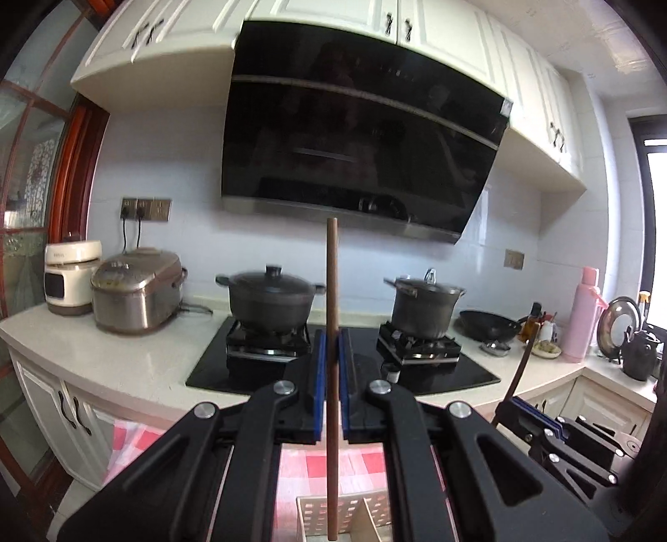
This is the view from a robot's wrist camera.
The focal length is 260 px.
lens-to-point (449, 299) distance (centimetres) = 68.0
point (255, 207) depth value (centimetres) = 80.9
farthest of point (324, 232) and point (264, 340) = point (324, 232)
